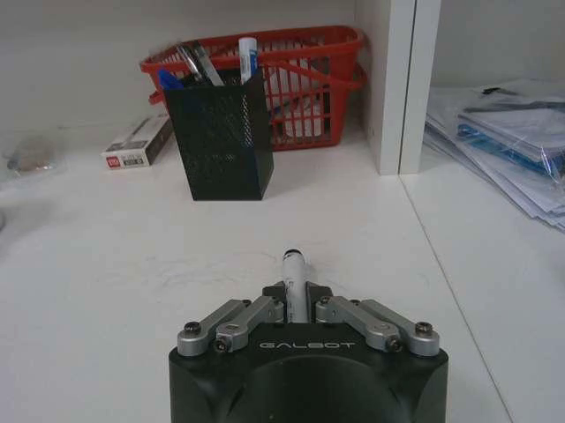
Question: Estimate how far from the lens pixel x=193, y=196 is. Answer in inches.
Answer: About 13.4 inches

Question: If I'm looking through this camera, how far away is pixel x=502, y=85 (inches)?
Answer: About 18.8 inches

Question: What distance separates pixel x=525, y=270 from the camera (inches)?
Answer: About 8.9 inches

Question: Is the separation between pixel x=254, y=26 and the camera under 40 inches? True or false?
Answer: True

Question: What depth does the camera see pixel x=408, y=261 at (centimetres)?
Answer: About 24.6 centimetres

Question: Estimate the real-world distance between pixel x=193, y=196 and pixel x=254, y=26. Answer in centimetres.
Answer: About 29.7 centimetres

